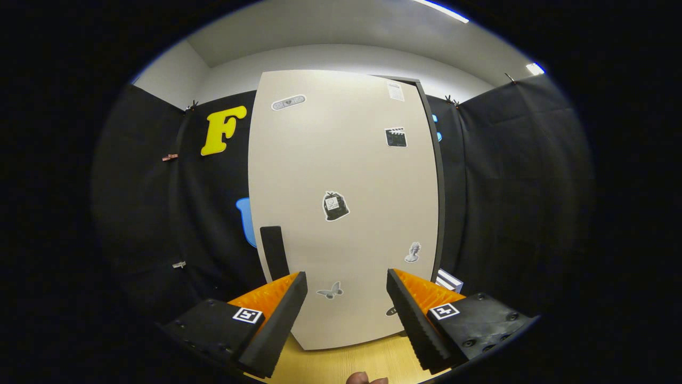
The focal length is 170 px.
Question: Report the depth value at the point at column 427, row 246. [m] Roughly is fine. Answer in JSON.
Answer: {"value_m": 0.33}

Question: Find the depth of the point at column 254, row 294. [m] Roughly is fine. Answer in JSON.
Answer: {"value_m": 0.09}

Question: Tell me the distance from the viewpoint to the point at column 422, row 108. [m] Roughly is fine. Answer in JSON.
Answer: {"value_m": 0.32}

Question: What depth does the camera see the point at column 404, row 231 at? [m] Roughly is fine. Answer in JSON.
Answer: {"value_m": 0.31}

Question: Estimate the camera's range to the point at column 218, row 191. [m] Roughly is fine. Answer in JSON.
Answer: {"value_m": 0.68}

